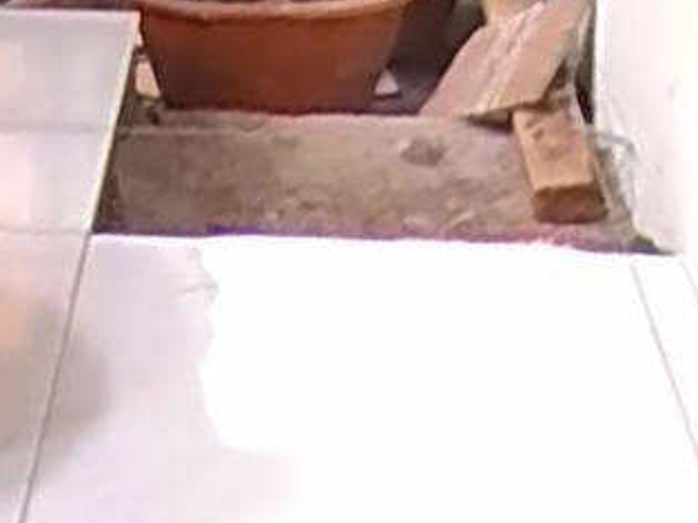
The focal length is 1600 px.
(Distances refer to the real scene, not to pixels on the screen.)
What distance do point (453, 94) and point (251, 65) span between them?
199mm

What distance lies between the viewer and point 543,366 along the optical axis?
3.123ft

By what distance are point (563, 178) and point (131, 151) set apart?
33.9 centimetres

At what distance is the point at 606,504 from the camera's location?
0.829m

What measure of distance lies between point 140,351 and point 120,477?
0.116m

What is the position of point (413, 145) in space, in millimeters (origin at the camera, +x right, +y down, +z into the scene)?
(53, -97, 1342)

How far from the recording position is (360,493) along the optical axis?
2.772 feet

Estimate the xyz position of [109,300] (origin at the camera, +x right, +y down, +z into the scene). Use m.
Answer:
(-0.149, 0.024, 0.987)

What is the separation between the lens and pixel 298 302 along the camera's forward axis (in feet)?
3.293

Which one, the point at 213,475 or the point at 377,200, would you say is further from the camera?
the point at 377,200

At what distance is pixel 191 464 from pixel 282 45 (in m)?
0.715

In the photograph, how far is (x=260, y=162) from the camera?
4.241 feet

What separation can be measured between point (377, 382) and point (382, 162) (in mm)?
415

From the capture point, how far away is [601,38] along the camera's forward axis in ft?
4.376

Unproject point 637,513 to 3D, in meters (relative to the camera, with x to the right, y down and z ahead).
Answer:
(0.146, 0.128, 0.825)

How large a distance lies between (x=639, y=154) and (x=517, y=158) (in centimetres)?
14.2

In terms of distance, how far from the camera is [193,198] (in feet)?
4.069

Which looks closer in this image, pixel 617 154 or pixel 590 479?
pixel 590 479

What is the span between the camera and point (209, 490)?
0.838m

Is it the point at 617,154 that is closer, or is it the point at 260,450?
the point at 260,450

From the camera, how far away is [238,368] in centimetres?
92.7
